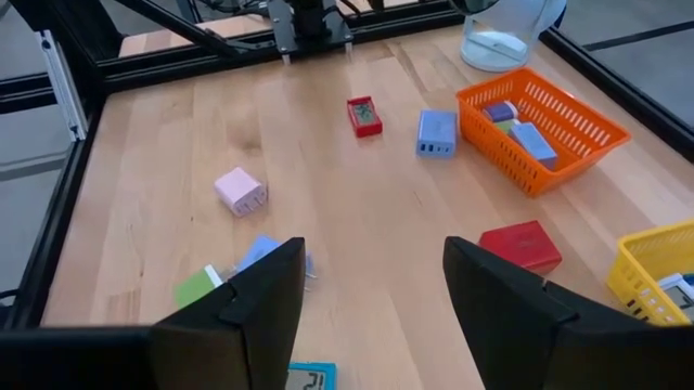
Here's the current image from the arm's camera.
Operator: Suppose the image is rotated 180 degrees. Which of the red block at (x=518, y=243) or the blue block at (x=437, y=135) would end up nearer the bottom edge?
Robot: the blue block
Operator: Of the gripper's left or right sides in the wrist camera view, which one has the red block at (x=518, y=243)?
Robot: right
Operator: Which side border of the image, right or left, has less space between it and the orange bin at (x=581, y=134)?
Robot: right
